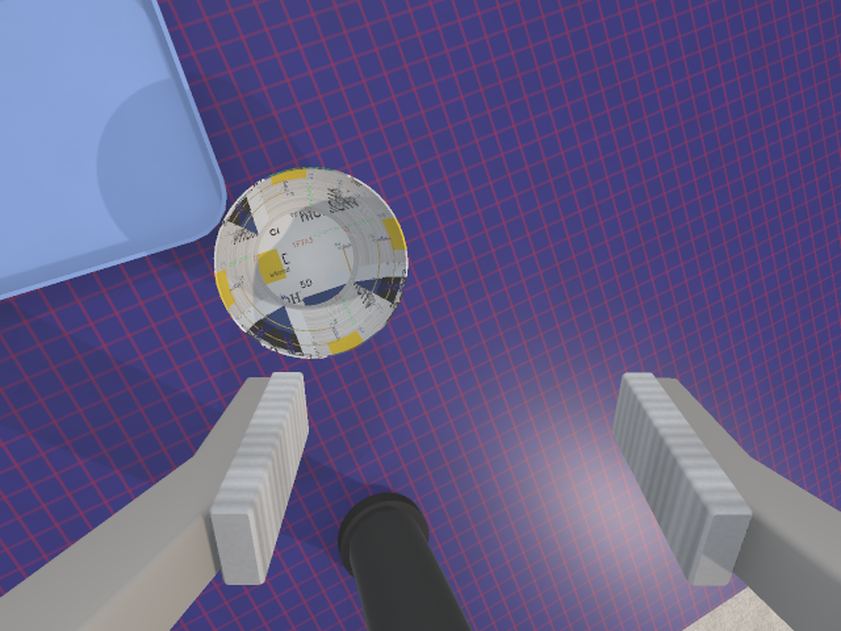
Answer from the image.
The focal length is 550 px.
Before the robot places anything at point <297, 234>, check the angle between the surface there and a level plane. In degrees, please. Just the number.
0
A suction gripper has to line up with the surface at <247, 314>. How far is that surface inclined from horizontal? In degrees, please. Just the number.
71
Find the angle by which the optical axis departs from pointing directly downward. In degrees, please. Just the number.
20
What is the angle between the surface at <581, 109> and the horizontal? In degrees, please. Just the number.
0
